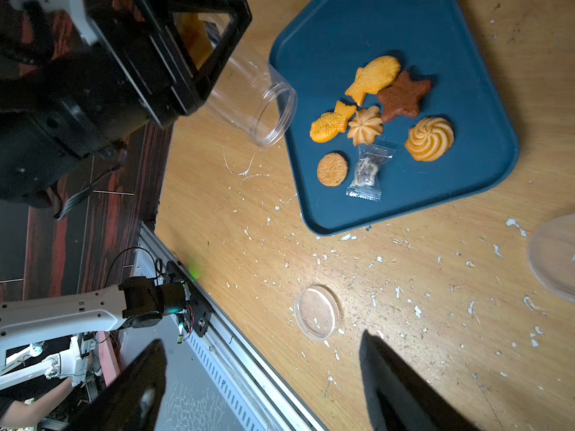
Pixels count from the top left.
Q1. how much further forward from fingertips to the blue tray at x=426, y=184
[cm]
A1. That'd be 17.8 centimeters.

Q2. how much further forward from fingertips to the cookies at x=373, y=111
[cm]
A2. That'd be 24.1 centimeters.

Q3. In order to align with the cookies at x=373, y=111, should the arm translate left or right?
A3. Right, judging by the image.

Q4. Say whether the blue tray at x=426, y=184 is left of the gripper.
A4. No

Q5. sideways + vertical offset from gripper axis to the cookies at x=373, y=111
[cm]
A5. Shift 13.0 centimeters to the right and 6.1 centimeters up.

